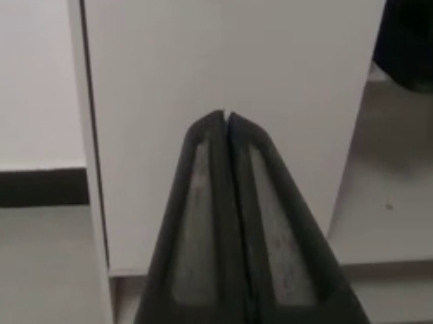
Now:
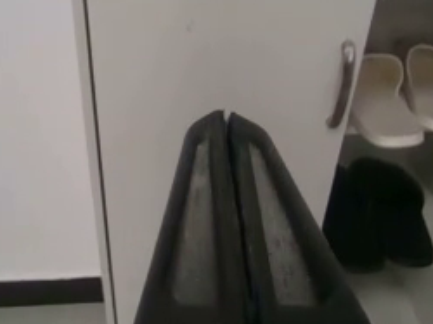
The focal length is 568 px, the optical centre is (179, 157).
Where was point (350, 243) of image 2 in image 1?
[412, 62]
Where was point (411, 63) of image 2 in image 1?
out of view
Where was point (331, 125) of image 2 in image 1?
out of view
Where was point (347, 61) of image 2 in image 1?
out of view
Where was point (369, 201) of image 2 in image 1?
[431, 24]
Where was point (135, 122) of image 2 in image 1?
out of view
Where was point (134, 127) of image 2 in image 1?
out of view
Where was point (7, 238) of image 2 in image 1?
out of view
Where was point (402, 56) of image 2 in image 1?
out of view
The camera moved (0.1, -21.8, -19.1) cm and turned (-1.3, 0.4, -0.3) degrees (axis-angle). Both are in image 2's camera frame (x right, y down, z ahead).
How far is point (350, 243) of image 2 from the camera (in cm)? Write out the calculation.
Match in image 1: (412, 62)
Lens distortion: small
With the camera's turn undone = (412, 62) rotated by (1.3, -0.4, 0.3) degrees = (409, 50)
Shift in y = 50 - 243 = -193 px
Pixels from centre = 50 - 157 = -107 px
Depth = (focal length × move down - pixels from centre × move ahead) / shift = (568 × (-21.8) - (-107) × (-19.1)) / (-193) = (-12382.4 - 2043.7) / (-193) = -14426.1 / (-193) = 74.7 cm
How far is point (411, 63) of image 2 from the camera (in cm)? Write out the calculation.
Match in image 1: out of view, so can't triangulate
Depth ≈ 67.7 cm
